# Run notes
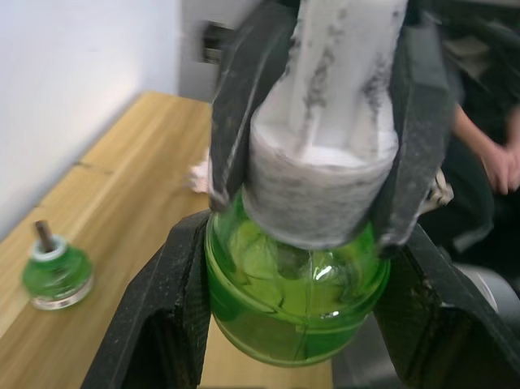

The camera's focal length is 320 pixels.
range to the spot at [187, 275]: 2.5 inches
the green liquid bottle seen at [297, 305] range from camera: 2.5 inches
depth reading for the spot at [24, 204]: 12.3 inches
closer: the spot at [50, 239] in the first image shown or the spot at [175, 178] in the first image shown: the spot at [50, 239] in the first image shown
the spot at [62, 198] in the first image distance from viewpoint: 12.5 inches
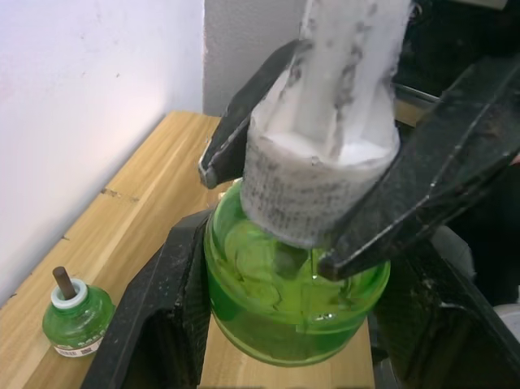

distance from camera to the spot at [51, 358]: 8.4 inches
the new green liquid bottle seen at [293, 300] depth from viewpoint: 2.5 inches
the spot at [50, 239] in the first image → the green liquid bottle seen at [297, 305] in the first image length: 8.4 inches
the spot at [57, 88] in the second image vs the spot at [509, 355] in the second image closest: the spot at [509, 355] in the second image
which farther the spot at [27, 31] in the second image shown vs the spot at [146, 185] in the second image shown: the spot at [146, 185] in the second image shown
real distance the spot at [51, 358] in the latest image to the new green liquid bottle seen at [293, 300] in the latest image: 9.0 inches
